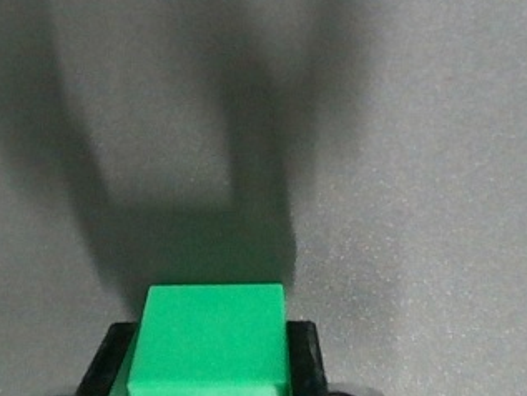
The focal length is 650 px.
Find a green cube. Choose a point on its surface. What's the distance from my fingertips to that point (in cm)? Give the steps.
Where the fingertips would meet: at (214, 387), depth ≈ 16.4 cm
Green cube: at (210, 373), depth ≈ 13.6 cm
Forward = object depth − fingertip depth = 13.6 − 16.4 = -2.8 cm
Right of the fingertips ≈ 0.1 cm
Down from the fingertips ≈ -1.4 cm
Total distance = √(forward² + right² + down²) = √((-2.8)² + 0.1² + (-1.4)²) = 3.1 cm
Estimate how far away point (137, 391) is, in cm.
13.5
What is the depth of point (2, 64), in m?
0.142
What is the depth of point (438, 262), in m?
0.160
